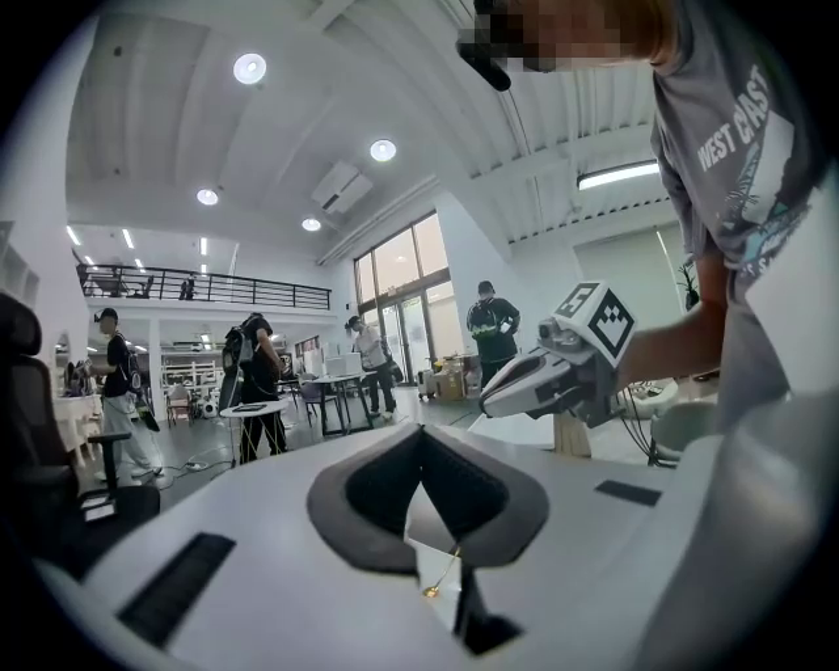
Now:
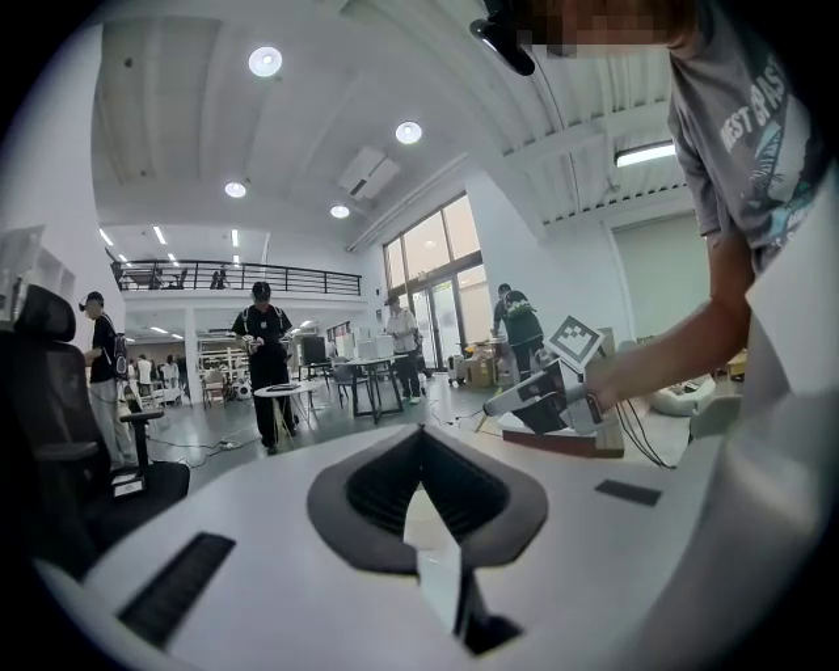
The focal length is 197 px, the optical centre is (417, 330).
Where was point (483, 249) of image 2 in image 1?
[451, 266]
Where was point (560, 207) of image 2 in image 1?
[525, 227]
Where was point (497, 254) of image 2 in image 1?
[465, 271]
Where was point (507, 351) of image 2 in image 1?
[476, 365]
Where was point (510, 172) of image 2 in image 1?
[477, 194]
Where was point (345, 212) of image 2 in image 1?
[316, 226]
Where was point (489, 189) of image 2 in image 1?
[457, 209]
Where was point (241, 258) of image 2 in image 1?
[209, 268]
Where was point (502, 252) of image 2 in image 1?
[470, 268]
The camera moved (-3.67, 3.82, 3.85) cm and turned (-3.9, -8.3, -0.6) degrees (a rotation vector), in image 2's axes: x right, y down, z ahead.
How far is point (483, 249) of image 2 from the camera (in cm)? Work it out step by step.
Same point in image 1: (451, 266)
Lens distortion: small
Without the rotation = (451, 266) rotated by (3.9, 8.3, 0.6) degrees = (483, 249)
Parallax in x = 483 − 483 = 0 px, too small to triangulate
Depth by eye ≈ 371.3 cm
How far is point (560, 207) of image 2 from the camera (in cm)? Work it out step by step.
Same point in image 1: (525, 227)
Lens distortion: too large to triangulate
Depth by eye ≈ 231.9 cm
